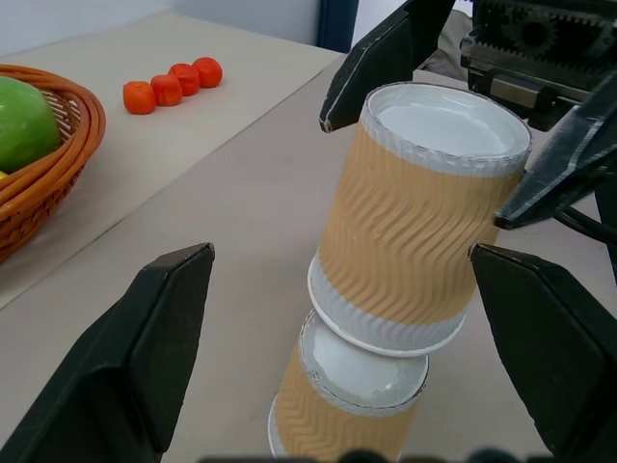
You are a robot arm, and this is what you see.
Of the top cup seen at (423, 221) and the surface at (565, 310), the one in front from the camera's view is the surface at (565, 310).
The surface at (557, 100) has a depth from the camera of 5 in.
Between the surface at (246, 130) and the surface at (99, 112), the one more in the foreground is the surface at (99, 112).
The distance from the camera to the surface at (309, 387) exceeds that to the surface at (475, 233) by 2 in.
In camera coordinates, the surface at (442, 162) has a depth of 4 in.
